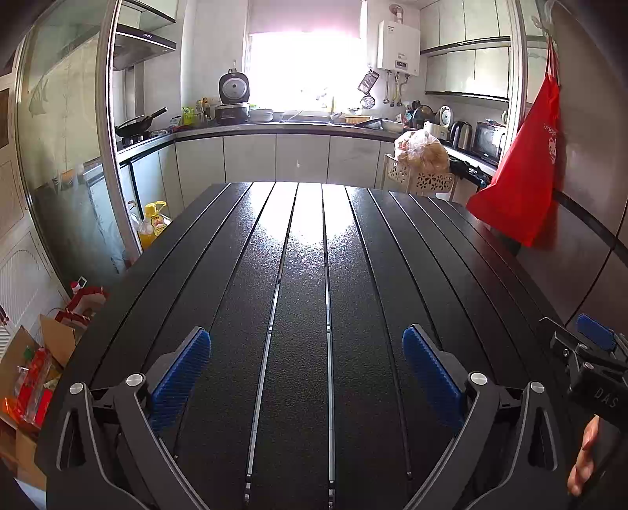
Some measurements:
[request] Which lies at the greater depth: the black slatted table at [306, 298] or the spot at [201, 155]?
[reply] The spot at [201, 155].
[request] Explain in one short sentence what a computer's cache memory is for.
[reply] Cache memory keeps frequently used data close to the processor so it can be reached faster.
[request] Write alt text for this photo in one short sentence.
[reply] A gripper's open jaws hover over a bare black slatted table in a kitchen with pale cabinets and a bright window.
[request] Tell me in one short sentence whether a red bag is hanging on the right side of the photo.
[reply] Yes, a red bag is hanging on the right.
[request] In this image, which is closer: the plastic bag at [422, 161] or the spot at [330, 440]?
[reply] The spot at [330, 440].
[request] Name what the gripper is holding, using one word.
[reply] Nothing
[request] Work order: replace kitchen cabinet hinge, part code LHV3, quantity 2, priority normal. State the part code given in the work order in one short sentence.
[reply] The part code is LHV3.
